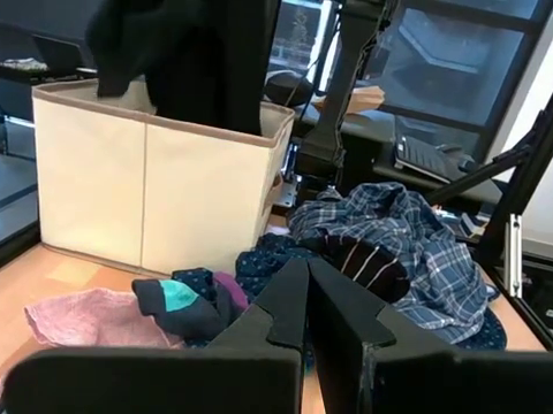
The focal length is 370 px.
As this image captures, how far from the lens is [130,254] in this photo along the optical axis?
1.596 ft

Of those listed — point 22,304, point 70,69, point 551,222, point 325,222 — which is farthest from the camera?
point 551,222

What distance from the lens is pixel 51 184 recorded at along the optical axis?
0.455m

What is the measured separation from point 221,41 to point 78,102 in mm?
181

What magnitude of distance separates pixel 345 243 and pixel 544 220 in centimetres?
314.1

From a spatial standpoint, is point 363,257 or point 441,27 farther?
point 441,27

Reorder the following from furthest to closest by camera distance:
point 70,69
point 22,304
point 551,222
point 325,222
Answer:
point 551,222
point 70,69
point 325,222
point 22,304

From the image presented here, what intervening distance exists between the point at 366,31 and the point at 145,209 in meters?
0.480

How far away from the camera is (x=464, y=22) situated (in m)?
3.054

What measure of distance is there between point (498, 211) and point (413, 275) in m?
0.326

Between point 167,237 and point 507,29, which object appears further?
point 507,29

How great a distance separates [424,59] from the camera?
3185 millimetres

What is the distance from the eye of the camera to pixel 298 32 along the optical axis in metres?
2.962

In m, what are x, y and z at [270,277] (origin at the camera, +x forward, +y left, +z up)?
(0.427, 0.008, -0.081)

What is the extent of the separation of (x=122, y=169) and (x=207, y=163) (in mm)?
106

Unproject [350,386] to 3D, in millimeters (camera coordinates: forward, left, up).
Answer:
(65, -13, -31)

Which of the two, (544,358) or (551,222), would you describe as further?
(551,222)

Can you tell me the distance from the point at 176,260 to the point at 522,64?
3.644 m

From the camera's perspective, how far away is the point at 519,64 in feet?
10.305

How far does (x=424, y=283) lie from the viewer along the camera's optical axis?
0.532 meters

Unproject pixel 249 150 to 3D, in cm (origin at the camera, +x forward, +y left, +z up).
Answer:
(40.5, 3.0, 6.2)

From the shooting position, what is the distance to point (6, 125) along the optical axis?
10.341 feet

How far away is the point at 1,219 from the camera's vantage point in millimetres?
2102
